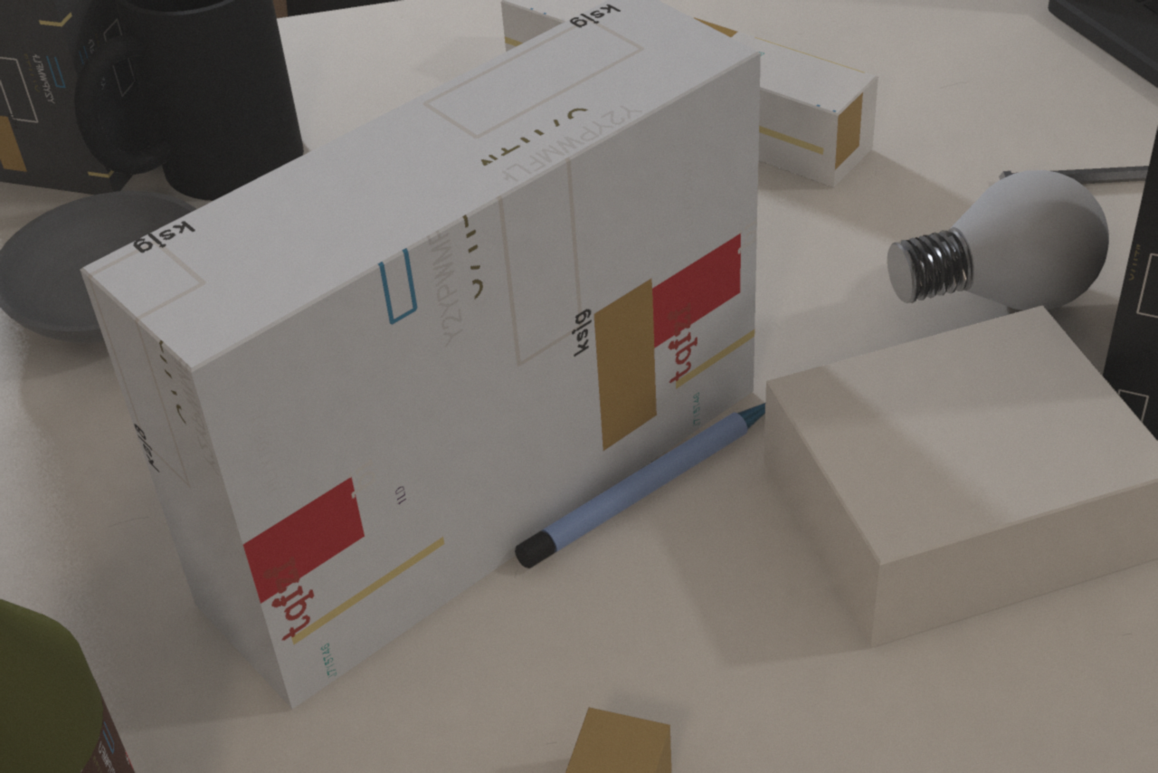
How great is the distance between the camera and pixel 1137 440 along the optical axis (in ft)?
1.83

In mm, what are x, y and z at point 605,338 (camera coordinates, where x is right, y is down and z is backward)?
(9, -17, -565)

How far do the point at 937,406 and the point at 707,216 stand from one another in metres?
0.10

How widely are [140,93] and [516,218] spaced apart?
13.52 inches

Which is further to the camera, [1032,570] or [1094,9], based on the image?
[1094,9]

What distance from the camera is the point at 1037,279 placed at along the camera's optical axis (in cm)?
64.1

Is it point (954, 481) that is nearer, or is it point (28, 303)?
point (954, 481)

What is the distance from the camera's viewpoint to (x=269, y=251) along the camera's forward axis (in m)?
0.48

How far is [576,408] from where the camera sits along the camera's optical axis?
574 mm

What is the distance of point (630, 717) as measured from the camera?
0.51m

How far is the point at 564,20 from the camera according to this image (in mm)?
785

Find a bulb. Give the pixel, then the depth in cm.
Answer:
(1010, 246), 64.0 cm

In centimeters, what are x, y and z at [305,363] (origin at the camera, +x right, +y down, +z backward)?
(-7.9, -0.7, -47.2)

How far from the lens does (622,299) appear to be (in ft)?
1.84

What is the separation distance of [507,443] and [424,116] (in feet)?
0.37

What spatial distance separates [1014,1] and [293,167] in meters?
0.48

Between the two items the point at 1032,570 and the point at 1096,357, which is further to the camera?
the point at 1096,357

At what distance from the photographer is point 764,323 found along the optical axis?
67.9cm
